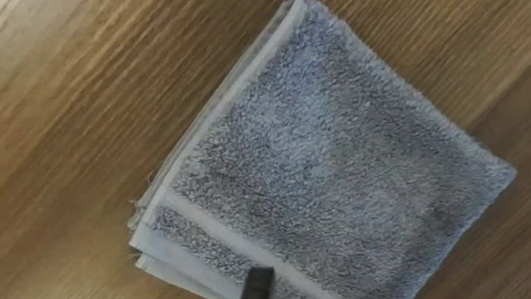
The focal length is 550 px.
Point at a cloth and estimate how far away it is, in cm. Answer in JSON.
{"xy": [333, 172], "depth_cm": 30.5}
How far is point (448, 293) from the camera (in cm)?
37.4
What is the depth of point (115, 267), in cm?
32.7
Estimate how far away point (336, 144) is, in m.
0.299
